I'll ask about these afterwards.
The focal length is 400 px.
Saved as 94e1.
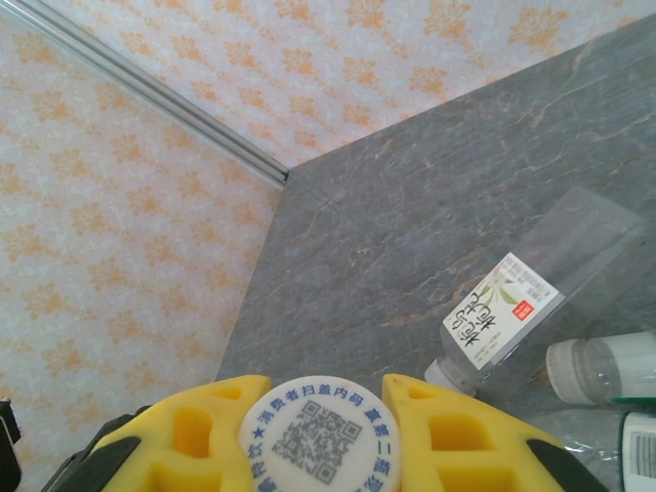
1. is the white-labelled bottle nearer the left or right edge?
right
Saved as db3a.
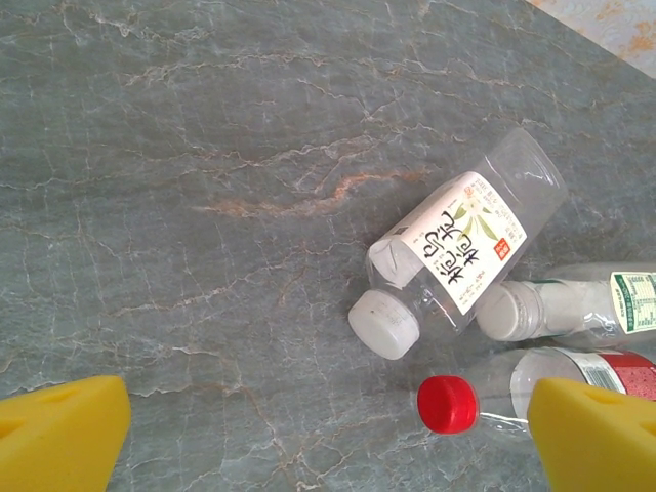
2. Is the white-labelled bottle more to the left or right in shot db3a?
right
